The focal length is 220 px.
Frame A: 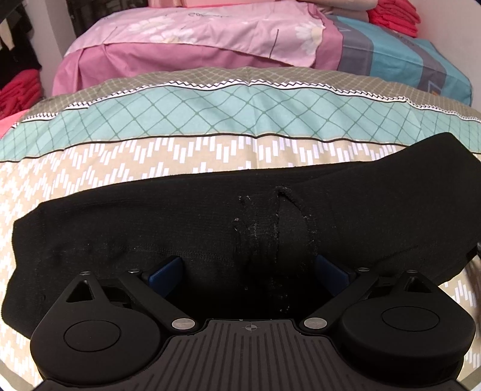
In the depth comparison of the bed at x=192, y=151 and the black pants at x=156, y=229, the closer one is the black pants.
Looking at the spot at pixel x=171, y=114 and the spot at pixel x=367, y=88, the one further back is the spot at pixel x=367, y=88.
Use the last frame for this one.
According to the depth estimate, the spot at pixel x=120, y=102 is 23.0 cm from the camera.
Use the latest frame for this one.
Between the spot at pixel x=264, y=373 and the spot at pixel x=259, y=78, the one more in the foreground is the spot at pixel x=264, y=373.
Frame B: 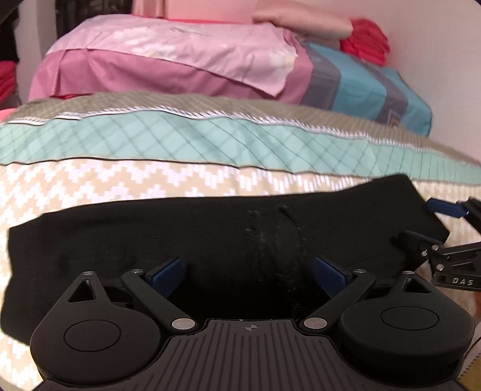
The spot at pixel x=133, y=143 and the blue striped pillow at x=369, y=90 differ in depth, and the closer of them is the spot at pixel x=133, y=143.
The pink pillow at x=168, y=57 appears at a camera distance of 58.3 cm.
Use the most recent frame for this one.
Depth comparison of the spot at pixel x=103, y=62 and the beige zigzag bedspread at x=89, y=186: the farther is the spot at pixel x=103, y=62.
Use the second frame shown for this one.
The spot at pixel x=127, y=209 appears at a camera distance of 19.7 cm.
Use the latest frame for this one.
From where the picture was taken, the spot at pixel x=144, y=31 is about 61.1 cm away.
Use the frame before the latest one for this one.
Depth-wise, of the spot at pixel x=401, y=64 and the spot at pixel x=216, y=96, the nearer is the spot at pixel x=216, y=96.
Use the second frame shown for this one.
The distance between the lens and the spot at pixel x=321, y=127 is 34.5 cm.
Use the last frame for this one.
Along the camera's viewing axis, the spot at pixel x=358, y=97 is 76.9 cm out.
